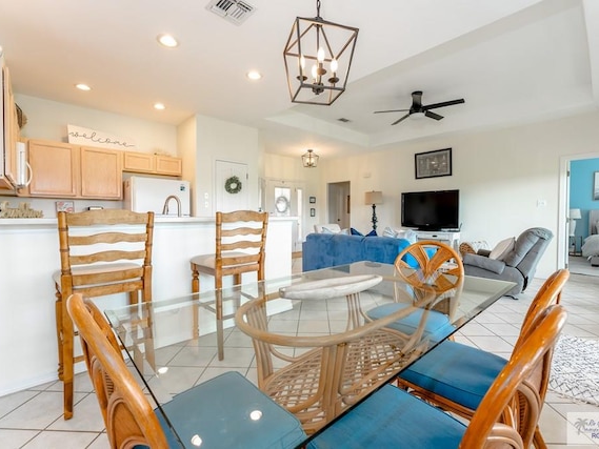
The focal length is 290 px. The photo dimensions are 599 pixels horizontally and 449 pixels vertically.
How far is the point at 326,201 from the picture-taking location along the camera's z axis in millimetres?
8119

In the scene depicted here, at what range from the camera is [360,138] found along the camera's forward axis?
619cm

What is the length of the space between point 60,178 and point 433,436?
4.74m

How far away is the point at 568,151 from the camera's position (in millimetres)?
4309

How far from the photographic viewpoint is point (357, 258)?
3749mm

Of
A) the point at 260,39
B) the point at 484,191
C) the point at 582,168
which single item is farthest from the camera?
the point at 582,168

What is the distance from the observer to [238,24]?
2.28 metres

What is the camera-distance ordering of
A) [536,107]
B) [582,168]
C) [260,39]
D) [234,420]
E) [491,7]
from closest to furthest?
1. [234,420]
2. [491,7]
3. [260,39]
4. [536,107]
5. [582,168]

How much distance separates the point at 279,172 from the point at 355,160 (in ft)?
6.37

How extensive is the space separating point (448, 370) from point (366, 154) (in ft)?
21.2

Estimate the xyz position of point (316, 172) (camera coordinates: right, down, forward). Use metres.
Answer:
(0.48, -1.45, 8.12)

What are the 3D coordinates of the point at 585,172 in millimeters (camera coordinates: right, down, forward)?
(6235, -1125, 6124)

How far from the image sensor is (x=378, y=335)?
113cm

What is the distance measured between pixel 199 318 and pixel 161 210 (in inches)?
128

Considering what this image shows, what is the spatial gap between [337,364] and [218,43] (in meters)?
2.71

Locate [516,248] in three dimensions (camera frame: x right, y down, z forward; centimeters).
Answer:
(259, 29, 338)

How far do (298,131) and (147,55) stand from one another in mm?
2841

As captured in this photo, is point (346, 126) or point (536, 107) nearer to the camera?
point (536, 107)

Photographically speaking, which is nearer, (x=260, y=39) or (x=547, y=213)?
(x=260, y=39)

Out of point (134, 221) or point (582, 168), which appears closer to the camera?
point (134, 221)

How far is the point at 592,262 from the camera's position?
5293 millimetres

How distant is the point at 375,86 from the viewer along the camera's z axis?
3.93 m

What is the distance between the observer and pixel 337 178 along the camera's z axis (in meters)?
7.77
